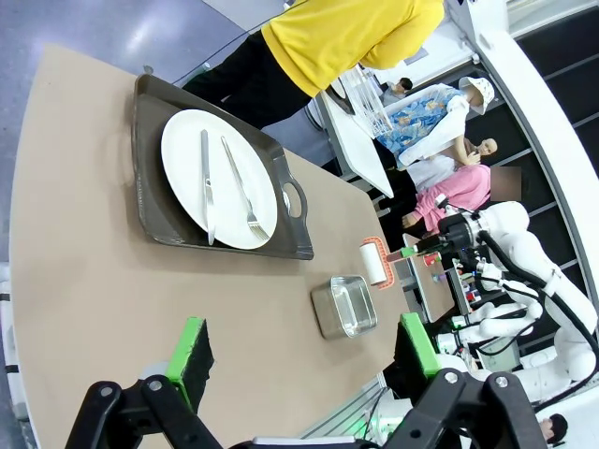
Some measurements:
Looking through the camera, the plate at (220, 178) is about 54.6 cm away.
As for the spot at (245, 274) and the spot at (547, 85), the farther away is the spot at (547, 85).
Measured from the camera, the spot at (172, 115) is 50.9 cm away.
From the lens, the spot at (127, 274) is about 35.1 cm away.
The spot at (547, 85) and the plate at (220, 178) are 506.1 cm apart.
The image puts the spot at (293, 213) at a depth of 73.7 cm.
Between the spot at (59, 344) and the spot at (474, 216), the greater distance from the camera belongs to the spot at (474, 216).
